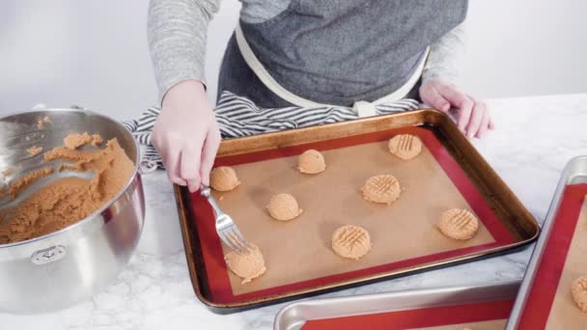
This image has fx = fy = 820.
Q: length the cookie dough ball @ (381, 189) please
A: 5.5 centimetres.
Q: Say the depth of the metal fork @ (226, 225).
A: 106.6 centimetres.
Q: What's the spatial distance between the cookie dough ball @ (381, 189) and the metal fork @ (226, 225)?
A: 22.2 centimetres.
